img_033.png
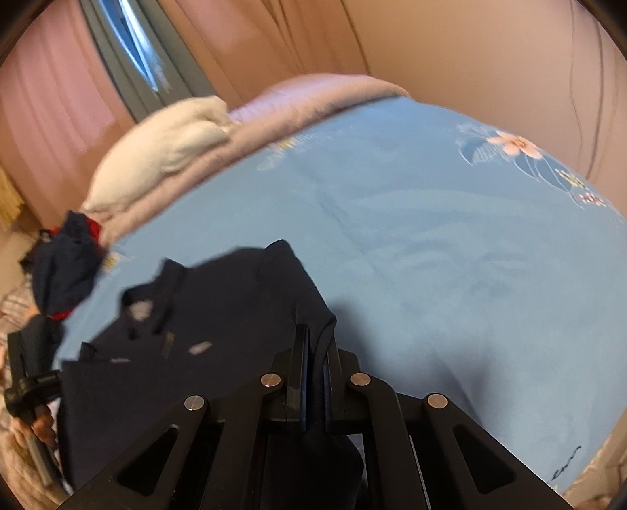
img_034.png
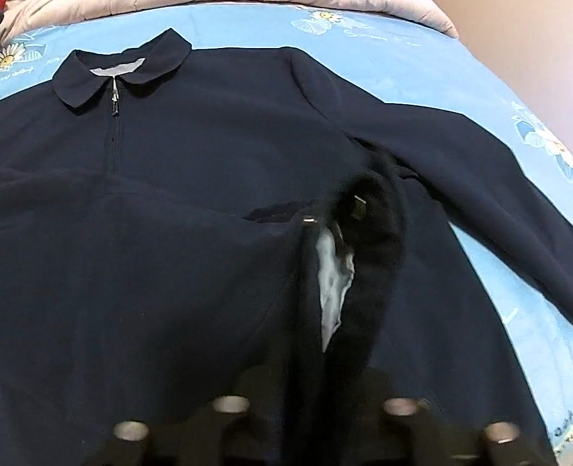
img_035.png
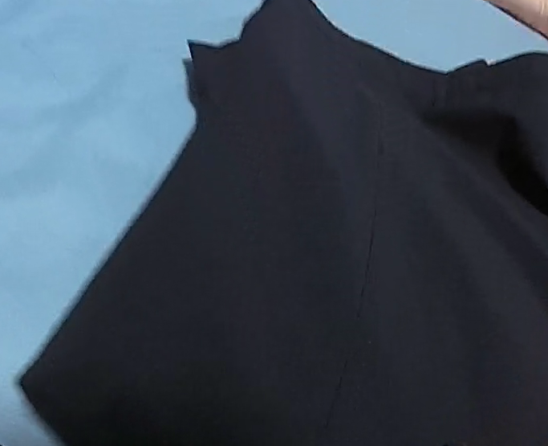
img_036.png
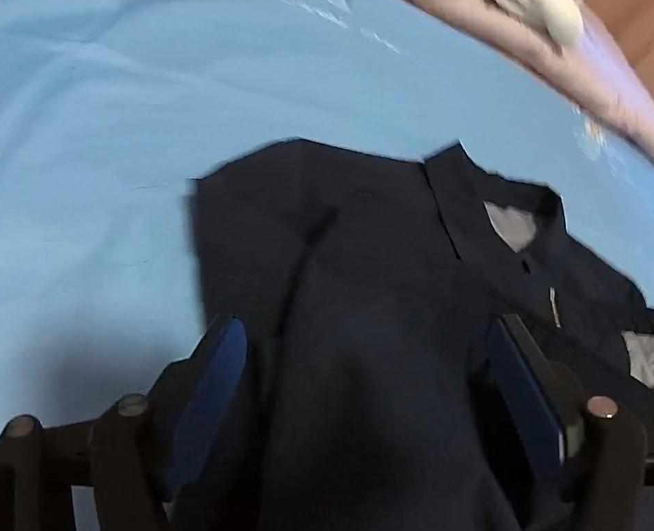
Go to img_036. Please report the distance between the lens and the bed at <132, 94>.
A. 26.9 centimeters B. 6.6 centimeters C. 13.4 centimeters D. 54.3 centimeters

A. 26.9 centimeters

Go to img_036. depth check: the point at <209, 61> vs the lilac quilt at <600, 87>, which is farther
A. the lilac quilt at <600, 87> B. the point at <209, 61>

A. the lilac quilt at <600, 87>

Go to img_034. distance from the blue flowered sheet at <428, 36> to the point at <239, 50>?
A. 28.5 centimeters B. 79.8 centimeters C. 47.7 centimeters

C. 47.7 centimeters

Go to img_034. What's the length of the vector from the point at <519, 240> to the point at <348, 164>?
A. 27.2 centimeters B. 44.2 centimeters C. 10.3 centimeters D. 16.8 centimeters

D. 16.8 centimeters

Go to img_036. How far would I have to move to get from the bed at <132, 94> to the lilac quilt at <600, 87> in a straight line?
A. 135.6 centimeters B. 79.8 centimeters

B. 79.8 centimeters

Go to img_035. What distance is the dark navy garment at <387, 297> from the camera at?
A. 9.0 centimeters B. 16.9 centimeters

B. 16.9 centimeters

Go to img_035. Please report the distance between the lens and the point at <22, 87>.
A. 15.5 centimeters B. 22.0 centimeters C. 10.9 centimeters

B. 22.0 centimeters

